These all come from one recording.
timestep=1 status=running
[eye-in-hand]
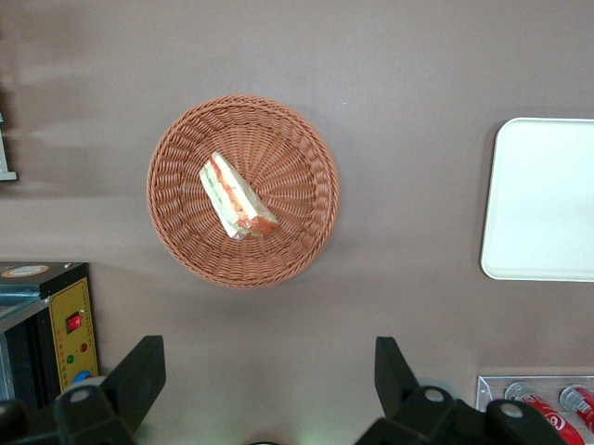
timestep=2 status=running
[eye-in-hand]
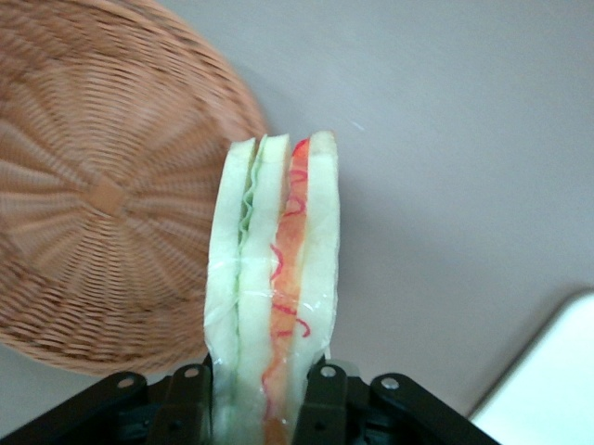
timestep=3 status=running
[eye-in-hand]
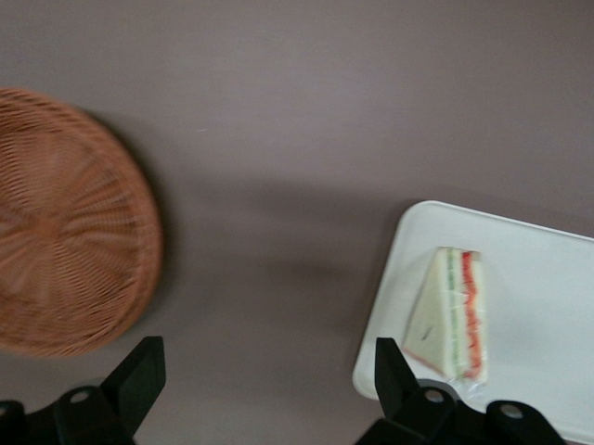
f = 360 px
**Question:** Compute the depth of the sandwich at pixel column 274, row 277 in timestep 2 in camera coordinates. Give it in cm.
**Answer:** 12.8 centimetres

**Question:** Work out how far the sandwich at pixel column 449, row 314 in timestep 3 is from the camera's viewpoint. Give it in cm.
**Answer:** 36.7 centimetres

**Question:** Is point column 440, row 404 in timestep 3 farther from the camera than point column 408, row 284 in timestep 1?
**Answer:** No

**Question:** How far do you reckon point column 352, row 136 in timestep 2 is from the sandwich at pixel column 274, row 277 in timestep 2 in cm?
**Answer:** 19.3 centimetres

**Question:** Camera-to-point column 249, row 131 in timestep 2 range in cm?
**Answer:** 24.2 centimetres

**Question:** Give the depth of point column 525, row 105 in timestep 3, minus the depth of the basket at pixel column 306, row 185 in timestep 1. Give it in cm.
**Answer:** -19.8 centimetres

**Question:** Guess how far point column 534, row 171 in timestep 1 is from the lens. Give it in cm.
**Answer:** 57.6 centimetres

